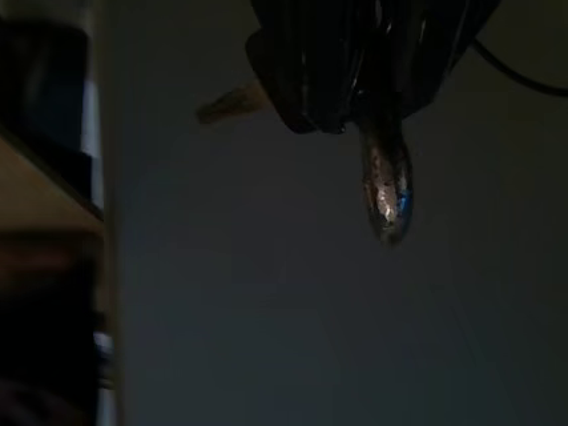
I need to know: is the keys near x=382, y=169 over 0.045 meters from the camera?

Yep.

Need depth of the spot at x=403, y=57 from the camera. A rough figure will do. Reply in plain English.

0.08 meters from the camera.

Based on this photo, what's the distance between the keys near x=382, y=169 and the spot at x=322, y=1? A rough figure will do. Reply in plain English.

It's about 0.04 meters.

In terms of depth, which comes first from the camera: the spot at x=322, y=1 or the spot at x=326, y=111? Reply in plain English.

The spot at x=322, y=1 is closer.

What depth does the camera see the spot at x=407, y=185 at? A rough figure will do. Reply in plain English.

About 0.10 meters.

